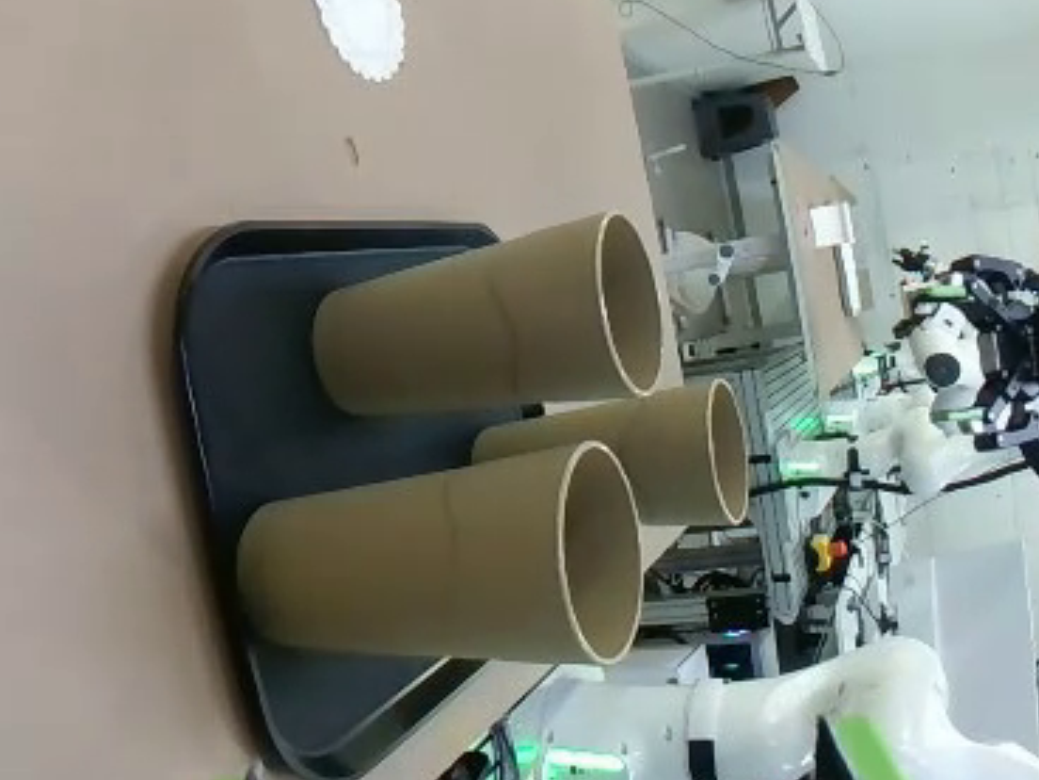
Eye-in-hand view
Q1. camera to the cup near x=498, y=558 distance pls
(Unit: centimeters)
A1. 36.3cm.

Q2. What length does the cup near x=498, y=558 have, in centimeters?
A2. 16.9cm.

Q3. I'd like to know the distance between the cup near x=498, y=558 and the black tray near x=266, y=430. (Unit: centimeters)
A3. 15.2cm.

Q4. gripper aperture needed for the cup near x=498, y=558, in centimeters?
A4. 7.0cm.

